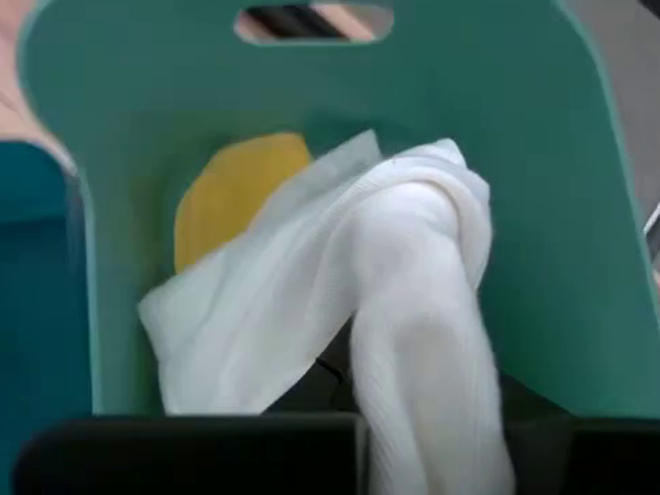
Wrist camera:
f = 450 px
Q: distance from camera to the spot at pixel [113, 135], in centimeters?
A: approximately 17.3 centimeters
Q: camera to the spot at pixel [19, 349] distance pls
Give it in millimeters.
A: approximately 221 millimeters
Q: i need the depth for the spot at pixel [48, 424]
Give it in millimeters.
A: approximately 218 millimeters
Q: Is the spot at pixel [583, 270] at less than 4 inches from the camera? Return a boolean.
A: false
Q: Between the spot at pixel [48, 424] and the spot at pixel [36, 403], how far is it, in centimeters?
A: approximately 1.1 centimeters
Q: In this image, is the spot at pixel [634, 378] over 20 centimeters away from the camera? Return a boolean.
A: false
